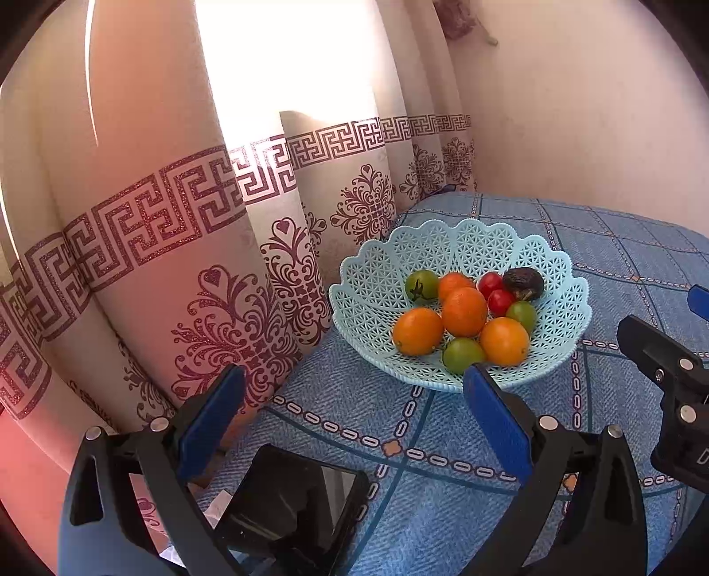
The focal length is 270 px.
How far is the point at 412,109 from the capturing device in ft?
1.68

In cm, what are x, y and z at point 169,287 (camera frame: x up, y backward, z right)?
(0.2, -14.5, -11.5)

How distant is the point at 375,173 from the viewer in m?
0.39

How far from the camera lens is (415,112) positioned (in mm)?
517

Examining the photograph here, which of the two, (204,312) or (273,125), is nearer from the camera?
(204,312)

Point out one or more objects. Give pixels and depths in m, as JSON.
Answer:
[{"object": "dark avocado", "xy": [524, 283], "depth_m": 0.201}, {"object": "pale blue lattice basket", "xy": [377, 293], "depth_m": 0.264}, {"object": "patterned curtain", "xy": [200, 222], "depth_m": 0.142}]

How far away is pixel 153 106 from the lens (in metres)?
0.10

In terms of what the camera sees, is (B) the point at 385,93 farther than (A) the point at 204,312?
Yes

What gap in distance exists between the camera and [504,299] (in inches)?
8.46

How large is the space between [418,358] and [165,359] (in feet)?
0.64

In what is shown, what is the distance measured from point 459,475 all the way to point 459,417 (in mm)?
43

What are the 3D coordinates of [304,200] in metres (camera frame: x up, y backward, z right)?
(0.133, -0.383, -0.070)

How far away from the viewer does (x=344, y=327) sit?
0.645 feet

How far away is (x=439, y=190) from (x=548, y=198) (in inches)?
28.57

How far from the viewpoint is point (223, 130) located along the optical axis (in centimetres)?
17.0

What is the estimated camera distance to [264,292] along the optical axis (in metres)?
0.19

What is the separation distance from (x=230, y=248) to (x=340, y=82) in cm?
33.2

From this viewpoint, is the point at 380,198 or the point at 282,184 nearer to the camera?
the point at 282,184
